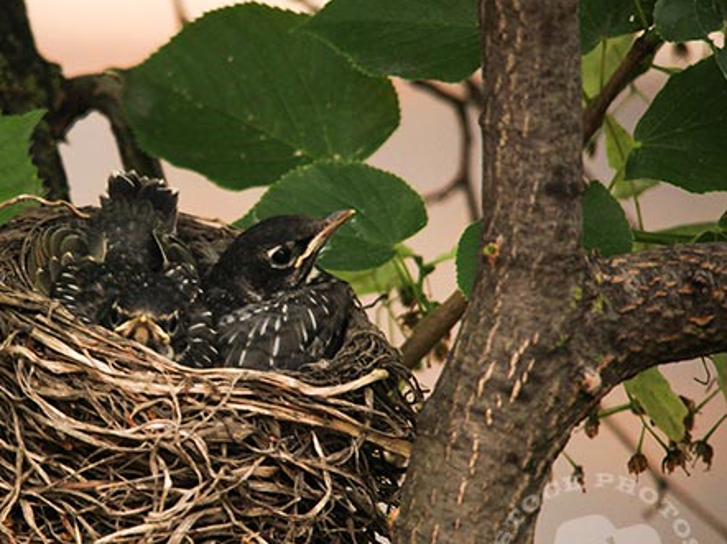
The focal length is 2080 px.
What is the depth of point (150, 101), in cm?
68.4
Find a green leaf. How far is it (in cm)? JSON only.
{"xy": [255, 97], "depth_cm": 67.0}
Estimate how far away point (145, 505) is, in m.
0.563
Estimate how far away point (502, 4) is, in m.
0.496
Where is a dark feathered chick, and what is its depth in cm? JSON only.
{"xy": [124, 263], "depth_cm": 67.1}
